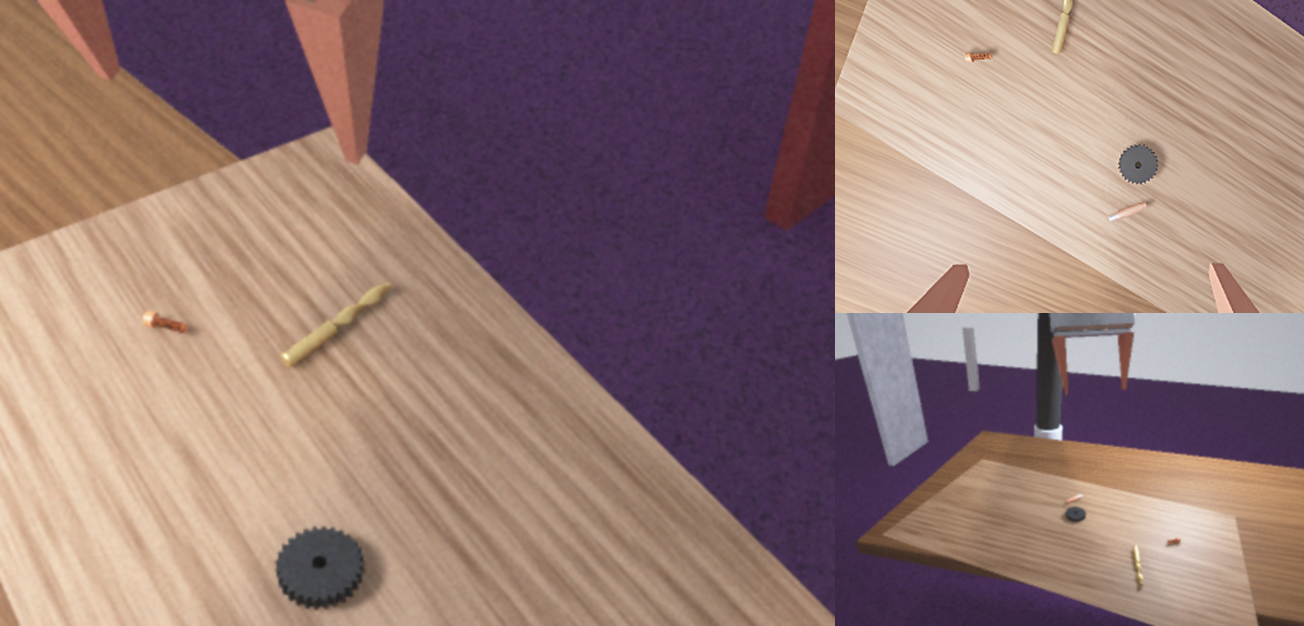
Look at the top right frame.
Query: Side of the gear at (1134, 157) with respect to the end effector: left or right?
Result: right
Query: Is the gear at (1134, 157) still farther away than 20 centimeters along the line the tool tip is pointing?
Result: yes
